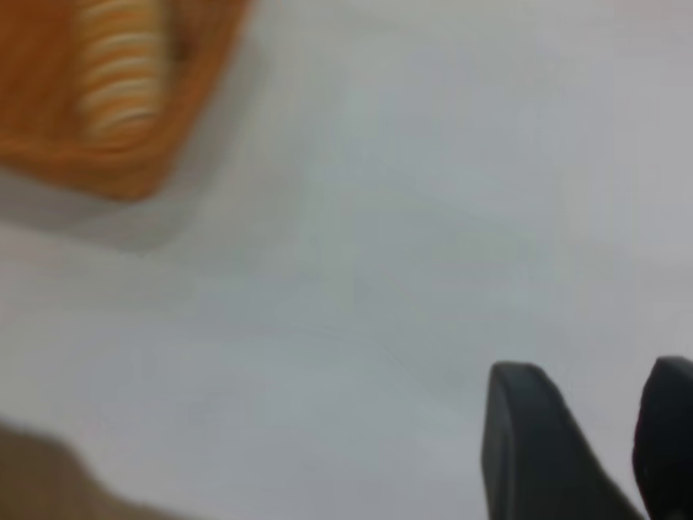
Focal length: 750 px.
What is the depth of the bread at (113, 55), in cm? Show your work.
Physical size ≈ 6.4 cm
Edge pixels: (75, 55), (172, 55)
Size in pixels = 172 − 75 = 97 px
Distance = focal length × physical size ÷ size in pixels = 750 × 6.4 ÷ 97 = 49.5 cm
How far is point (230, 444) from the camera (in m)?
0.42
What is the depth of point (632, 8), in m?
0.61
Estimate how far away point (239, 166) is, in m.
0.52
